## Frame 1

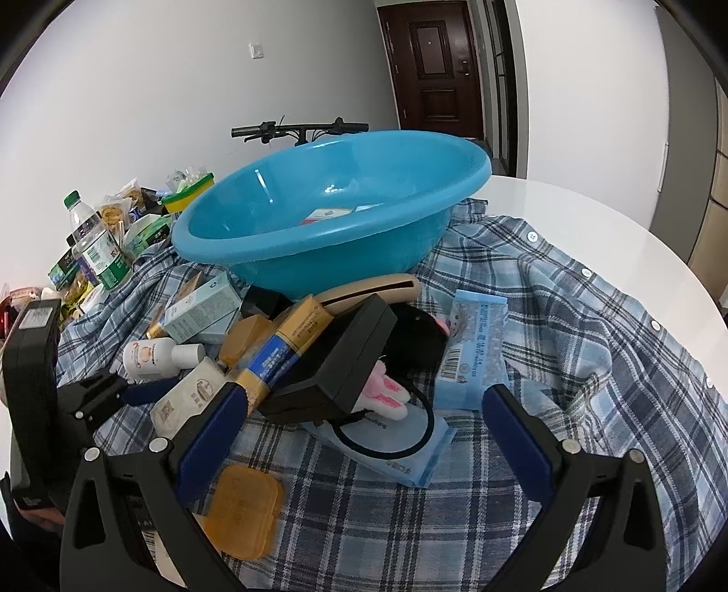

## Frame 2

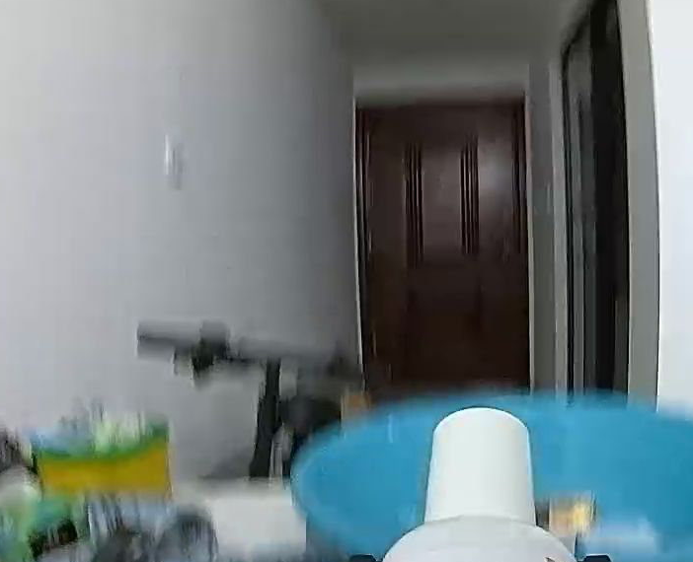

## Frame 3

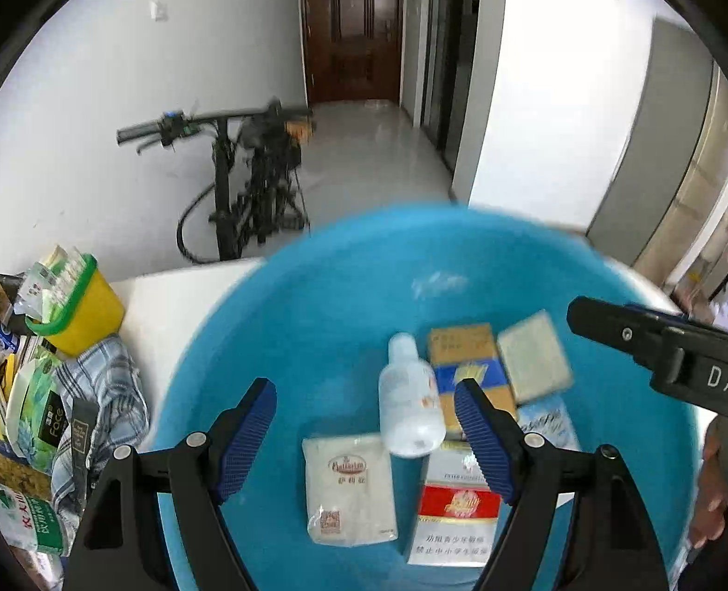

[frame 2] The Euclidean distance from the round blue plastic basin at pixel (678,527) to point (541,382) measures 362 centimetres.
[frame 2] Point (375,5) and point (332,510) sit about 342 centimetres from each other.
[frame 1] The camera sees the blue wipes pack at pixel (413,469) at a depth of 12 centimetres.
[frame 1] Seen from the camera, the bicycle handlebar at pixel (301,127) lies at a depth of 81 centimetres.
